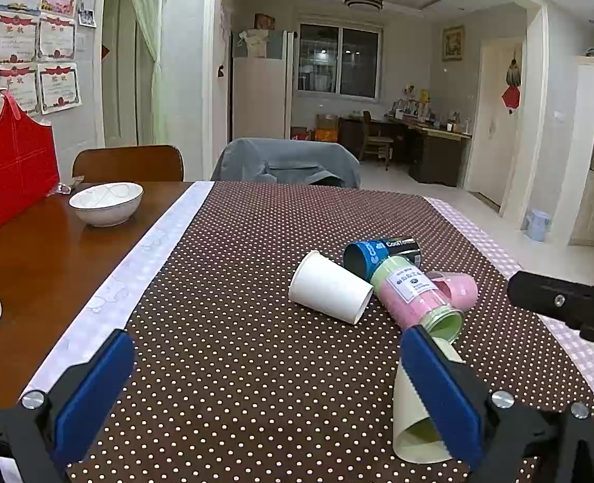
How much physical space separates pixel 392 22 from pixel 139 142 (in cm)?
442.0

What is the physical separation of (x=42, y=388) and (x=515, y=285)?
401mm

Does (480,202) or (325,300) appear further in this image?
(480,202)

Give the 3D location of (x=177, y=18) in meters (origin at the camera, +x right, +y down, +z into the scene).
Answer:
(-0.857, -1.685, 1.885)

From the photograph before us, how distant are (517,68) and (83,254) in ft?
14.090

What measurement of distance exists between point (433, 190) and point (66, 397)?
4087 mm

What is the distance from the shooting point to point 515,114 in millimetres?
2990

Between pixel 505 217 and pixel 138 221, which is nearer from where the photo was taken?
pixel 138 221

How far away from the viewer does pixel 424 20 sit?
4132 mm

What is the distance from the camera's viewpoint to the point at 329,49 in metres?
4.455

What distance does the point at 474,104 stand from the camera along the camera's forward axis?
11.448 ft

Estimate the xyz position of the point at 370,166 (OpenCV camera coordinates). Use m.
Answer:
(1.065, -1.067, 4.460)

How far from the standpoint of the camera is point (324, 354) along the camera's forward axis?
339 mm

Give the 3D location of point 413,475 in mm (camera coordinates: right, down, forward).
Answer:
(103, 195, 206)

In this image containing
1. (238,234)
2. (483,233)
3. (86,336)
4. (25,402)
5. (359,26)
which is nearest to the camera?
(25,402)

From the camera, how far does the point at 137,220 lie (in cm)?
62.2

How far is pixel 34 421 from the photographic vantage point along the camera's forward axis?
49 millimetres

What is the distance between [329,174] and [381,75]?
448.3 cm

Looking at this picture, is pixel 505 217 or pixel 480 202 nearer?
pixel 505 217

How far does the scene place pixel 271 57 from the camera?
135.22 inches

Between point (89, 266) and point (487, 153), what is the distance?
173.84 inches

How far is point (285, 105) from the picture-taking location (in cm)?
371.0

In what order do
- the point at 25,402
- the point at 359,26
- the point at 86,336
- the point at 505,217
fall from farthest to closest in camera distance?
the point at 359,26 → the point at 505,217 → the point at 86,336 → the point at 25,402
